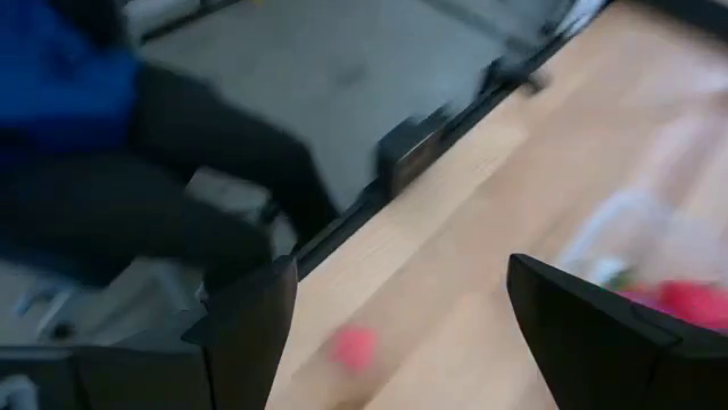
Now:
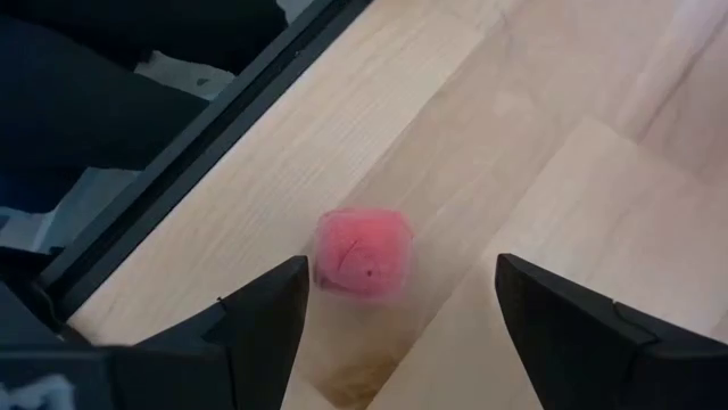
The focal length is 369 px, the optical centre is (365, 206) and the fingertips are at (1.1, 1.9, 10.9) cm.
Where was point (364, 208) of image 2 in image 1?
[356, 325]
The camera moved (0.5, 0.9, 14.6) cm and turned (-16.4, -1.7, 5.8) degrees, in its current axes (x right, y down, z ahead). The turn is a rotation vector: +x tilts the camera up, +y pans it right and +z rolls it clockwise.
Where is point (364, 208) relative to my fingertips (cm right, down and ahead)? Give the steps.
Same point in image 1: (356, 325)
Lens distortion: small
Without the rotation = (356, 325) rotated by (16.4, 1.7, -5.8) degrees = (373, 215)
Disparity in x = 373 − 364 = 9 px, too small to triangulate
Depth ≈ 12.3 cm
Right of the camera = (x − centre x) × depth ÷ focal length = (364 − 365) × 12.3 ÷ 369 = 0.0 cm
Down from the camera = (y − centre y) × depth ÷ focal length = (208 − 206) × 12.3 ÷ 369 = 0.1 cm
From the fingertips = (right, down, depth) − fingertips = (0.0, 0.1, 12.3) − (1.1, 1.9, 10.9) = (-1.1, -1.8, 1.4) cm
Between the fingers? no
